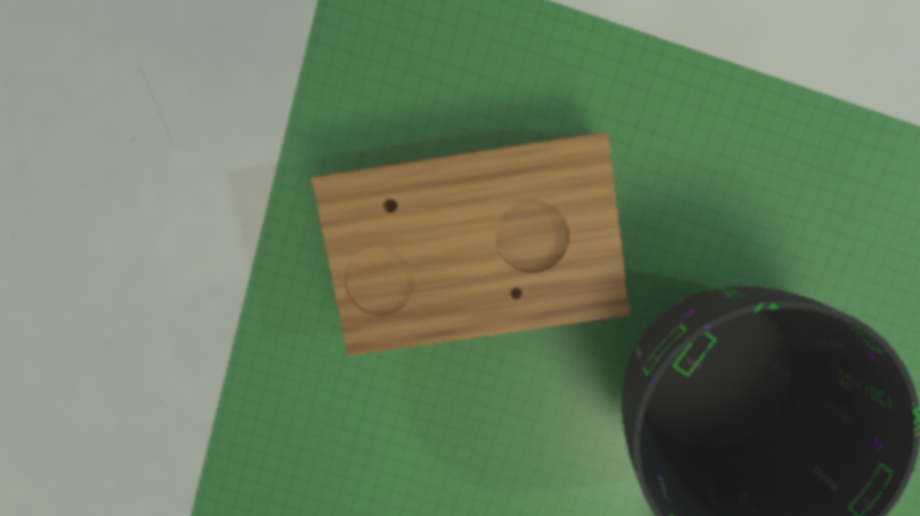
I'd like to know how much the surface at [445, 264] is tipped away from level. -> approx. 0 degrees
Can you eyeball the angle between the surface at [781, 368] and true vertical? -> approx. 88 degrees
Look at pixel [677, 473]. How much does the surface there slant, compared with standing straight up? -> approx. 14 degrees
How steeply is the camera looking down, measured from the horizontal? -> approx. 81 degrees
